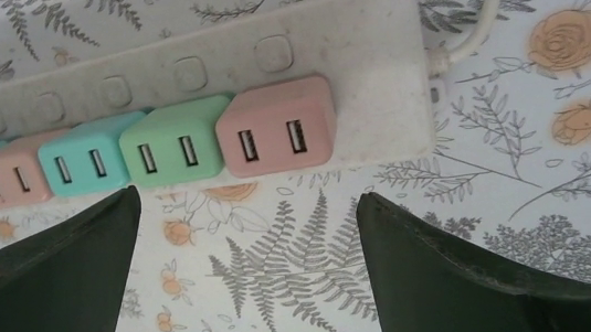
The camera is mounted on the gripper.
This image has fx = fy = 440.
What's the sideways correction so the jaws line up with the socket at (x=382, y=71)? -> 0.056 metres right
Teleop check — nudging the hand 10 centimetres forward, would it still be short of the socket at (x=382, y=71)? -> no
